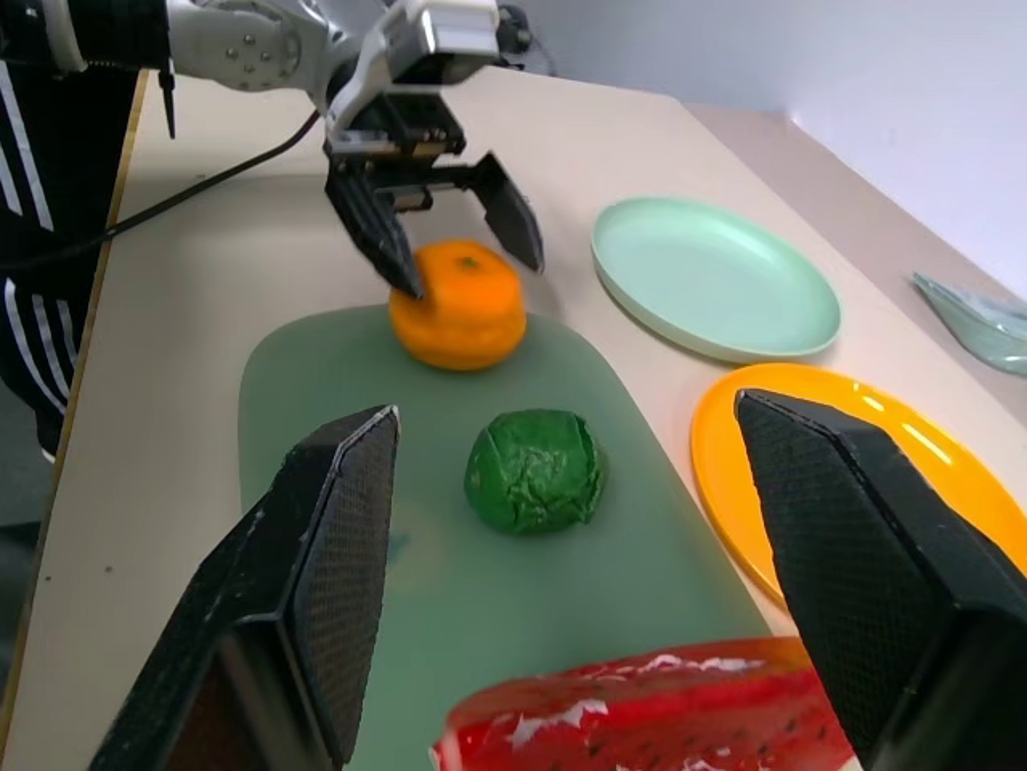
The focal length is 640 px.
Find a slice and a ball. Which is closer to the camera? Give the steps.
Slice: pixel (642, 713), depth ≈ 17.3 cm
Ball: pixel (536, 469), depth ≈ 26.6 cm
Comparison: 17.3 < 26.6
Closer: slice
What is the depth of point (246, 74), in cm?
33.4
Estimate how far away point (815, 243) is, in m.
0.605
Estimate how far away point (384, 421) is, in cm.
9.5
